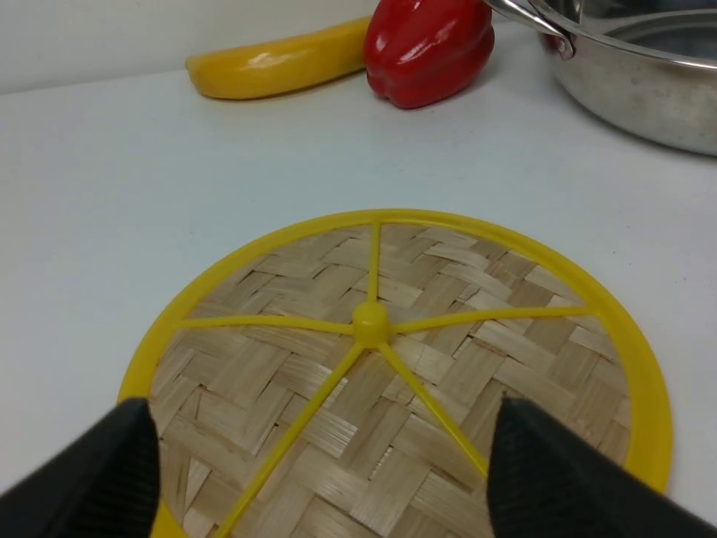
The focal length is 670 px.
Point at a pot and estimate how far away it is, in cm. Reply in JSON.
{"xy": [668, 64], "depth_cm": 32.3}
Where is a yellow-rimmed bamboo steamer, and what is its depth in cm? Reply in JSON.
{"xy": [329, 361], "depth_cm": 26.6}
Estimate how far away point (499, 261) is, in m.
0.311
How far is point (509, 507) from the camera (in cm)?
10.9
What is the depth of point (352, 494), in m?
0.231
